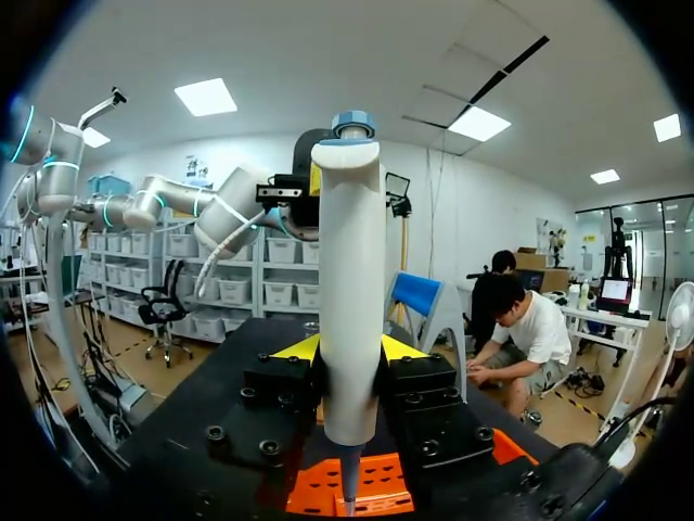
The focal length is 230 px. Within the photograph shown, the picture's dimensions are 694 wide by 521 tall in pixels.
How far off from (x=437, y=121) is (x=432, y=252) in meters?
1.646

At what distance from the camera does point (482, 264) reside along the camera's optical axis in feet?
9.844

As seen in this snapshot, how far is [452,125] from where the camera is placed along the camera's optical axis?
2210 millimetres

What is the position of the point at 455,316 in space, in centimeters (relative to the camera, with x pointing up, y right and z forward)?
(-10.7, 17.9, 35.2)

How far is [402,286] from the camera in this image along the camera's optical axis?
559mm

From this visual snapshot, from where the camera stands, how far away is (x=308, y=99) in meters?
1.957

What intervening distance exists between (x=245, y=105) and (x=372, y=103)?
54.80 inches

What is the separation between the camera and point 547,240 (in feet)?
10.708

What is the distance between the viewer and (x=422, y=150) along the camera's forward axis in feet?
9.470

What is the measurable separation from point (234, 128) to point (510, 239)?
4418 mm

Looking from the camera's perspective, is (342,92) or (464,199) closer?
(342,92)

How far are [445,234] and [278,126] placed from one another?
8.562 feet

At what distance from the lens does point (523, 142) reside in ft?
7.084

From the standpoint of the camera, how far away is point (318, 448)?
0.859ft

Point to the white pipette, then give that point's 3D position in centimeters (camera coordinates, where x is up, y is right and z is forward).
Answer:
(349, 250), at (0.1, -0.1, 8.2)

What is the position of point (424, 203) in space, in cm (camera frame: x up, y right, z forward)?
(65.6, 96.1, 285.5)

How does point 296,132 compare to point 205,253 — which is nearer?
point 205,253

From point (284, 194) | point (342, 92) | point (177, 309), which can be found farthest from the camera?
point (342, 92)

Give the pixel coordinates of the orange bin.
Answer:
(382, 484)
